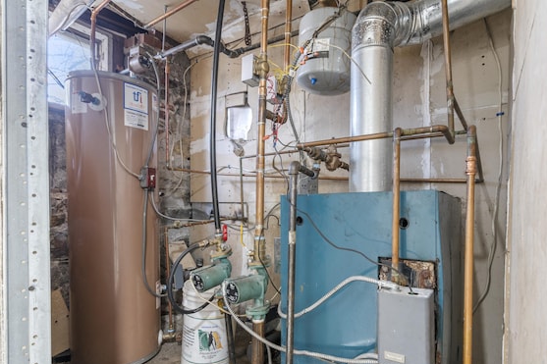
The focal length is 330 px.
the gray metal electrical box on boiler located at 407,330 / the vertical copper pipe located at 468,263 distance	0.30 m
sensor-to-gray metal electrical box on boiler located at 407,330 distance	1.02 m
depth margin pixel 498,153 over the horizontal copper pipe located at 388,135	0.38 m
depth to the black wire located at 348,248	1.21 m
measured depth of the vertical copper pipe located at 468,263	1.07 m
distance camera to pixel 465,59	1.68 m
pixel 361,234 or pixel 325,69 in front	pixel 361,234
